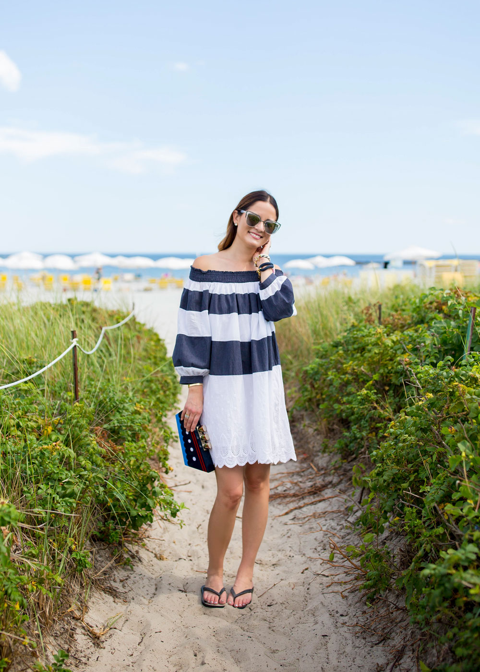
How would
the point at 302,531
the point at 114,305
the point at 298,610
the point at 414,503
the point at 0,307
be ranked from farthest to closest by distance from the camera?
the point at 114,305 → the point at 0,307 → the point at 302,531 → the point at 298,610 → the point at 414,503

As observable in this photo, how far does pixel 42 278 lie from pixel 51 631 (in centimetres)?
511

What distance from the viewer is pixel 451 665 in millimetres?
1567

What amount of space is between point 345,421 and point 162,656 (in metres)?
2.40

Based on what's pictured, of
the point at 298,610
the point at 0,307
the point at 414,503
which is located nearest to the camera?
the point at 414,503

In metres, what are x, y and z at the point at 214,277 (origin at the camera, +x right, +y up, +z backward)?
(-0.12, 0.29, -2.45)

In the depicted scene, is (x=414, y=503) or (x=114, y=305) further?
(x=114, y=305)

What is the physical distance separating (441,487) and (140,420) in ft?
6.45

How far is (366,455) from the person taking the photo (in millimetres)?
3035

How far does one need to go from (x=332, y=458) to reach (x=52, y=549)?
2.46 metres

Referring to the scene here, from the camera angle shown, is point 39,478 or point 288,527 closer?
point 39,478

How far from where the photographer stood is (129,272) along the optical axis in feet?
189

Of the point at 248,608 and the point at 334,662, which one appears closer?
the point at 334,662

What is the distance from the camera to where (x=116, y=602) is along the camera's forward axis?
243cm

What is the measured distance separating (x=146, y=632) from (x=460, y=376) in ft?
5.96

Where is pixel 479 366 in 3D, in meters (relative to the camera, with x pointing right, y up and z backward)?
(1.03, -0.13, -2.13)

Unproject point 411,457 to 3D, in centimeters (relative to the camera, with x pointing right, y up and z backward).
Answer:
(71, -51, -207)

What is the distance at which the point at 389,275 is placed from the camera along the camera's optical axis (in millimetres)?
11438

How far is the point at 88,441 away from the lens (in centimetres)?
261

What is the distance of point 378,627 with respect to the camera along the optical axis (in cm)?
215

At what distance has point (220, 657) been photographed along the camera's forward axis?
2131mm

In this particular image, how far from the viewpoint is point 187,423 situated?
2.45m

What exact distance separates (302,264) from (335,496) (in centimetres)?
2629
